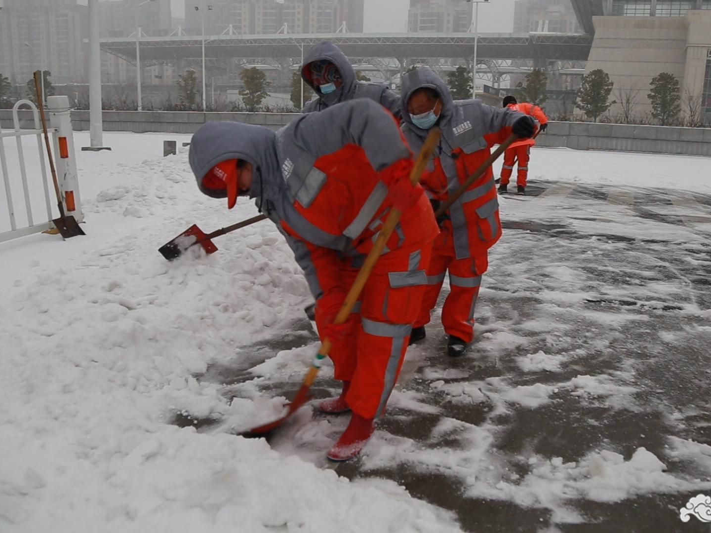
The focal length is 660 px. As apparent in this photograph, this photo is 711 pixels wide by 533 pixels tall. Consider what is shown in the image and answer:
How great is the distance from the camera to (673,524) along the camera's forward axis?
2350 mm

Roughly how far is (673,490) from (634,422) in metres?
0.56

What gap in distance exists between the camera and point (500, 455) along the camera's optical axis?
2821 millimetres

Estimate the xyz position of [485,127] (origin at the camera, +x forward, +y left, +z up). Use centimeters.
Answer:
(375, -74, 79)

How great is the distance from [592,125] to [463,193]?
18422mm

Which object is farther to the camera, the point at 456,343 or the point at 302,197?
the point at 456,343

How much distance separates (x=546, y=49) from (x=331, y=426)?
44317 mm

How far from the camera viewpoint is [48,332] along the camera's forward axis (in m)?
3.78

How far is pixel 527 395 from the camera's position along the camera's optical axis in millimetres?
3380

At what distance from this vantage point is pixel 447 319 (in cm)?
401

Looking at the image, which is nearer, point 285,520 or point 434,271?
point 285,520

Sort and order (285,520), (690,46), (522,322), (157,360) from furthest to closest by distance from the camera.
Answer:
1. (690,46)
2. (522,322)
3. (157,360)
4. (285,520)

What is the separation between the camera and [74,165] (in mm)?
5895

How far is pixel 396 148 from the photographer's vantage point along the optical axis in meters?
2.42

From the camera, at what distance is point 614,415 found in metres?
3.15

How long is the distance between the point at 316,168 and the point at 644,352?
2.50 m

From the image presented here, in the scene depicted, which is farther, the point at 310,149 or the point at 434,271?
the point at 434,271

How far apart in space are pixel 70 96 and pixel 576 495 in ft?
147

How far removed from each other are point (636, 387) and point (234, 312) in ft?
8.37

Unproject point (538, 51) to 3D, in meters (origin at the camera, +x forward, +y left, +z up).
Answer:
(43.01, -12.05, 14.12)

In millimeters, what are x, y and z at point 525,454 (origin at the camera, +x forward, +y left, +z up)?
(2828, -732, -810)

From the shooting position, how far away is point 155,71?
2834 inches

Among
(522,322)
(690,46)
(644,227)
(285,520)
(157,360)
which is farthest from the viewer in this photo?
(690,46)
